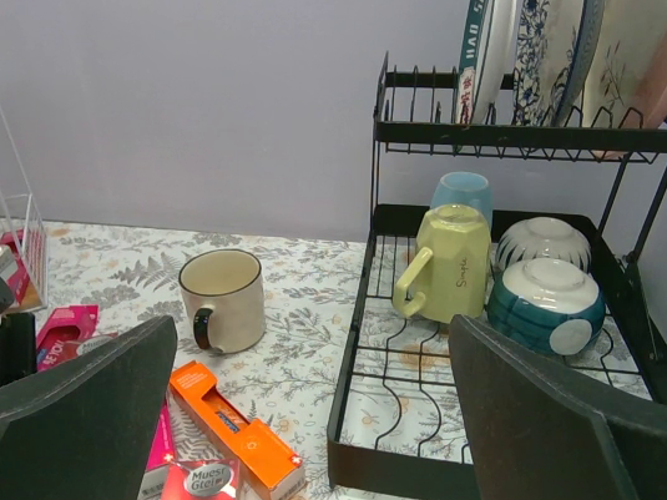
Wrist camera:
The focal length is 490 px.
Q: I want to know how far point (241, 314) is from the camera.
A: about 51.1 cm
Q: I'm checking: point (378, 308) further than 120 cm from the camera? True or false?
A: false
Q: camera to point (134, 243) distance pls
A: about 74.8 cm
Q: How far does the camera sit from point (302, 283)?
A: about 65.4 cm
Q: Am I right that point (242, 215) is closer to the camera than point (494, 415), or not? True or false?
A: false
Q: At what distance from the camera does point (198, 298) appear?
A: about 49.1 cm
Q: Measure how far point (378, 308) and point (494, 415) are from each other.
A: about 47.6 cm
